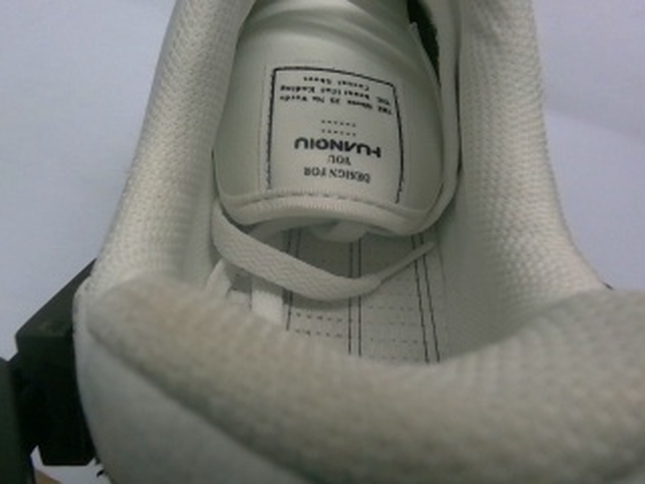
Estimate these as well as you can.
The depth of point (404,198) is 99 millimetres.
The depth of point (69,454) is 72 millimetres.
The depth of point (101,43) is 225 millimetres.
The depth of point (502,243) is 83 millimetres.
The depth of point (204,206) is 94 millimetres.
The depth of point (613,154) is 240 millimetres.
